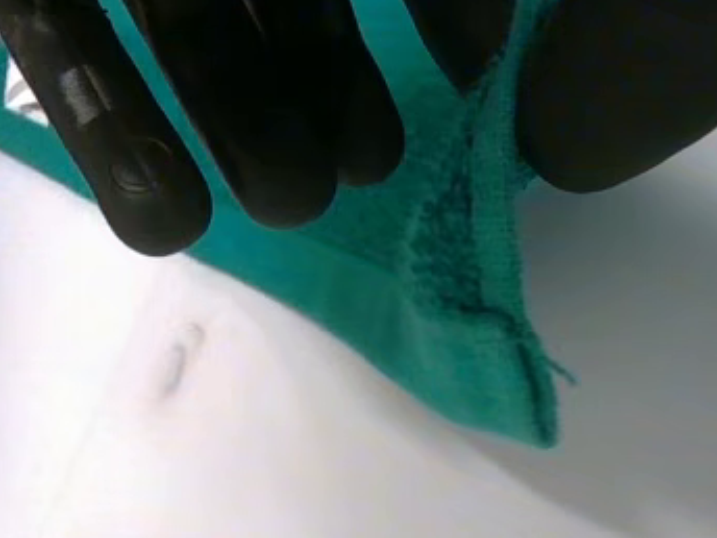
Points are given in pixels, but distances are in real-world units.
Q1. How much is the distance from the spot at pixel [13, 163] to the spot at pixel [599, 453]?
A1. 299 mm

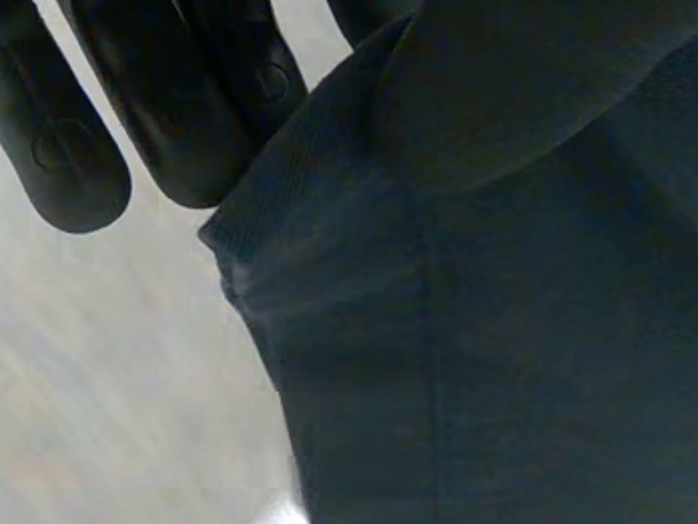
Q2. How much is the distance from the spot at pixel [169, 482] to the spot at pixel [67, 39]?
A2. 335 mm

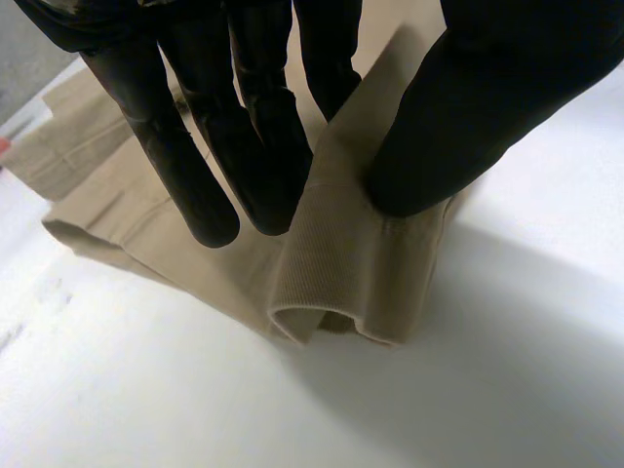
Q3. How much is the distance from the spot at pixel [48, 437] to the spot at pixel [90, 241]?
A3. 116 mm

